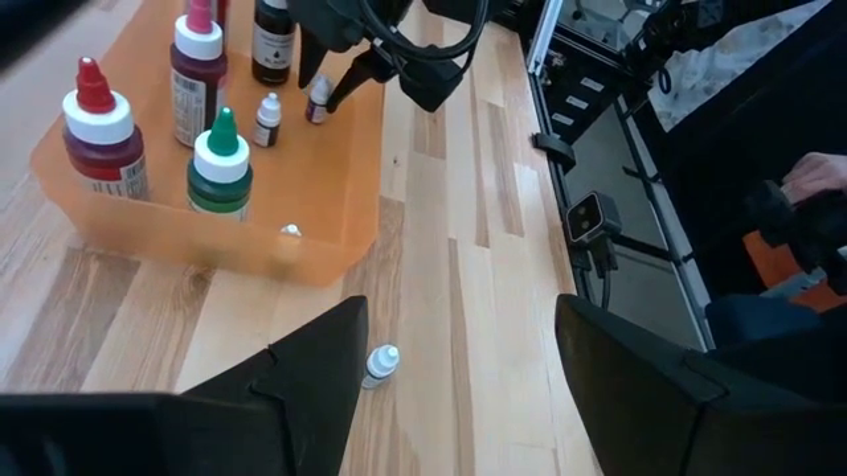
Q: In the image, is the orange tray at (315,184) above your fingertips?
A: Yes.
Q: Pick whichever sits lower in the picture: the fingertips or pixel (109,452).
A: Pixel (109,452).
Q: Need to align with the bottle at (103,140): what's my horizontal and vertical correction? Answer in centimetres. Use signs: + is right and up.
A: (-17, 3)
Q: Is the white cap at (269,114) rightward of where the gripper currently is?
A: No.
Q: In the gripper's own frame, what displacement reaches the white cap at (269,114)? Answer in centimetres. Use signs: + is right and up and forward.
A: (-14, 4, 26)
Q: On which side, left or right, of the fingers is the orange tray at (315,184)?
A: left
